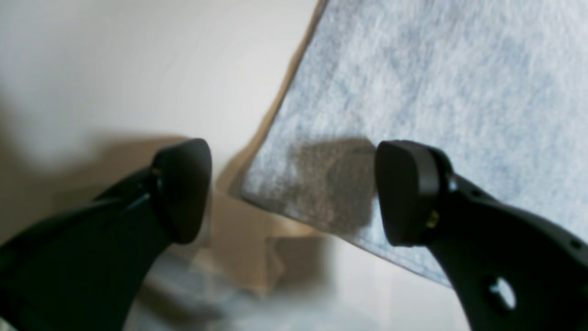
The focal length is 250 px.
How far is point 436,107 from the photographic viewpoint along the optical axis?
0.118 m

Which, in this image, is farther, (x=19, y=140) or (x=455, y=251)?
(x=19, y=140)

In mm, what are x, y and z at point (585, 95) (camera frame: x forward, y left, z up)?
(127, -150, 38)

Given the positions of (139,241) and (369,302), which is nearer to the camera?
(139,241)

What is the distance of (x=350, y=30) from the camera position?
11.4 cm

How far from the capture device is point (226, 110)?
112mm

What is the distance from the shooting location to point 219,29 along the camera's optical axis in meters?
0.111

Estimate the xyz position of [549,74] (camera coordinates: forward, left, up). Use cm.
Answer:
(12.4, -12.6, 4.7)

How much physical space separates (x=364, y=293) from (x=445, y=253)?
60 mm

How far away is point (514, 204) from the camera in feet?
0.409

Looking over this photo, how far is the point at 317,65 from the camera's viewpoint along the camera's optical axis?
11.3 cm

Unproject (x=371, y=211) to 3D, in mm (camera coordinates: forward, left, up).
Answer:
(116, -34, -20)

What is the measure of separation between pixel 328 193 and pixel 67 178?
0.385 feet

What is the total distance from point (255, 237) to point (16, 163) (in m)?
0.112

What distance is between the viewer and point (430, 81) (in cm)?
11.8

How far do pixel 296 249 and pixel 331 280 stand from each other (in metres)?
0.023

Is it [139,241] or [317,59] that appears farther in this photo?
[317,59]

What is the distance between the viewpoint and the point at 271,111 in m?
0.113

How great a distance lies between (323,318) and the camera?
4.68 inches

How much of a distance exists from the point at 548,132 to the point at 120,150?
0.208 meters

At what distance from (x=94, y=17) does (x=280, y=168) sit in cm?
10.6
